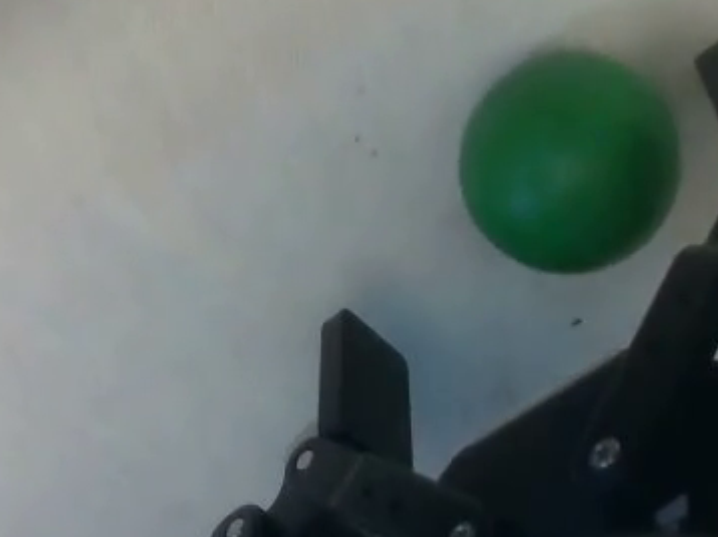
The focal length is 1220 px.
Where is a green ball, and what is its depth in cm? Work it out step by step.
Position in the image: (572, 159)
Endpoints: (492, 241), (649, 84)
Apparent size = √((649 - 492)² + (241 - 84)²) = 222 px
Actual size ≈ 4.3 cm
Distance from the camera = focal length · actual size / apparent size = 1220 · 4.3 / 222 = 23.6 cm
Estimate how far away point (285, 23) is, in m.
0.25
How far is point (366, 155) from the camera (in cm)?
27.2
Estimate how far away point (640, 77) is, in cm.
24.2
